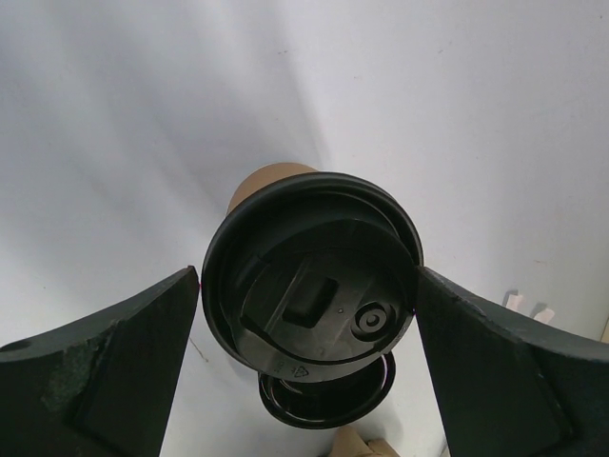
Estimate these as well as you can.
Q: Does point (400, 196) sit beyond the 0.15 m mark from the camera?
A: Yes
Q: how far away is point (265, 354) from point (403, 139)
A: The actual distance between point (403, 139) and point (265, 354) is close to 0.153 m.
Q: Give me the depth of point (457, 230).
A: From the viewpoint of this photo, point (457, 230) is 0.262 m away.
